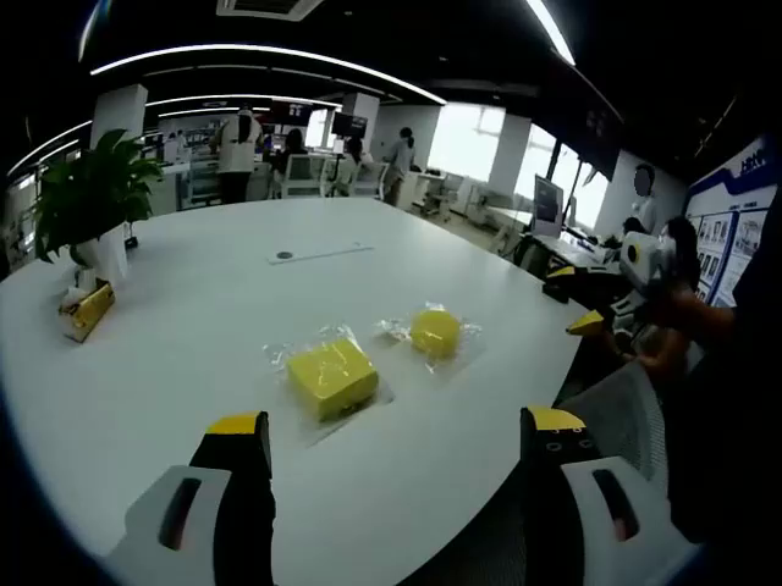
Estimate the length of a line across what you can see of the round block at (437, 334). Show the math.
Real size ≈ 7.7 cm
Edge pixels: (409, 334), (460, 334)
Apparent size = 460 - 409 = 51 px
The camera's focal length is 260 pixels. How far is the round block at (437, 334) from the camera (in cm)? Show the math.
Depth = focal length * real size / apparent size = 260 * 7.7 / 51 = 39.3 cm
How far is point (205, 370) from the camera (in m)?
0.256
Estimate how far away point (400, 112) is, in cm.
548.1
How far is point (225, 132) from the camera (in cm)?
170.4
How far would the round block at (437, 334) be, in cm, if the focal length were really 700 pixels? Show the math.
Depth = focal length * real size / apparent size = 700 * 7.7 / 51 = 105.7 cm
